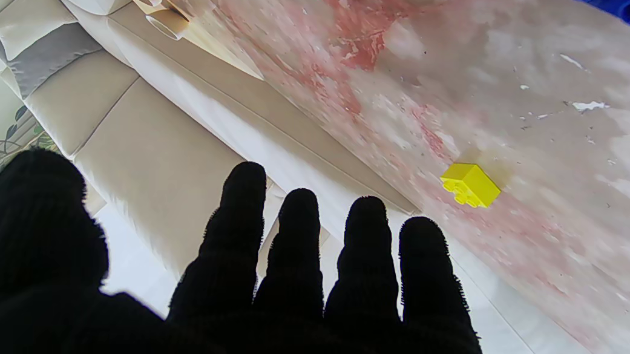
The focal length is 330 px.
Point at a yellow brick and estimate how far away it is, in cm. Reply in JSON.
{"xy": [465, 179], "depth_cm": 26.5}
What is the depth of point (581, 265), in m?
0.256
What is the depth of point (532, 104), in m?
0.176
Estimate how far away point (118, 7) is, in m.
0.798
